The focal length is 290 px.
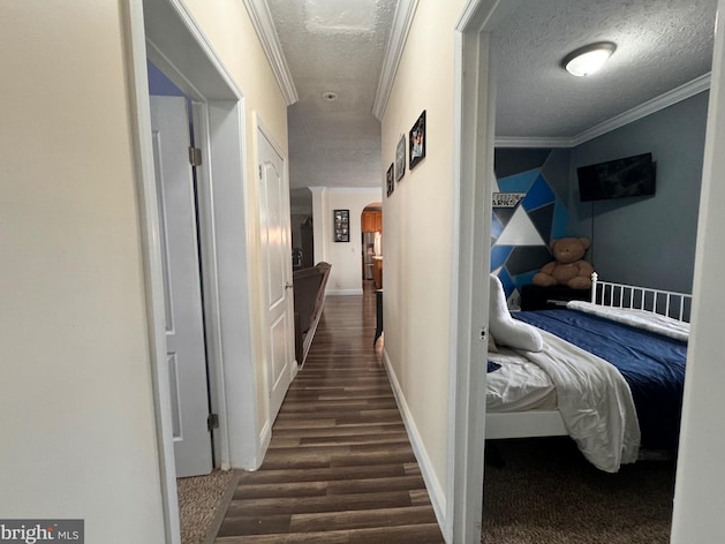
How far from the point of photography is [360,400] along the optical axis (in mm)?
2301

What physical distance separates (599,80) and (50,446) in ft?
12.7

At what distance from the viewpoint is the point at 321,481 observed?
4.98 ft

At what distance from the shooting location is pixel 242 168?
146cm

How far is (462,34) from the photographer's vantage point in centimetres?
97

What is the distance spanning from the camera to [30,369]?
486mm

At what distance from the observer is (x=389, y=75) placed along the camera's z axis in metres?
2.17

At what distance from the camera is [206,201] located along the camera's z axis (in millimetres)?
1438

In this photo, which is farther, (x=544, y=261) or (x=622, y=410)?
(x=544, y=261)

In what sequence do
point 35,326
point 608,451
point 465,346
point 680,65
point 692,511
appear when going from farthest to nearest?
point 680,65 → point 608,451 → point 465,346 → point 35,326 → point 692,511

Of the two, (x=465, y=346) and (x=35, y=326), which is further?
(x=465, y=346)

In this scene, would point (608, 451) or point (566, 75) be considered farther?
point (566, 75)

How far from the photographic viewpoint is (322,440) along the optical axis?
183 centimetres

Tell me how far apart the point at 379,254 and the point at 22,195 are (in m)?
9.57

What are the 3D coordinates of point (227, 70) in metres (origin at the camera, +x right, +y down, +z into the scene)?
(-0.60, -0.90, 1.28)

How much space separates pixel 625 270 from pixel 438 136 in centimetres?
343

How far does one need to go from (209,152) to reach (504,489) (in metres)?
2.27

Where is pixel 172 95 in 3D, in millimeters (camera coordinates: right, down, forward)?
(-991, -924, 1492)

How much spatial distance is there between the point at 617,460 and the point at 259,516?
1.67 m

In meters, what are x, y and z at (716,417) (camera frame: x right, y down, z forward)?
(0.45, 0.19, 0.36)

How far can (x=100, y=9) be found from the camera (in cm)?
62

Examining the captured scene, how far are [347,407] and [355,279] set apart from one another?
15.8ft

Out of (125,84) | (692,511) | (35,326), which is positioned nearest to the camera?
(692,511)
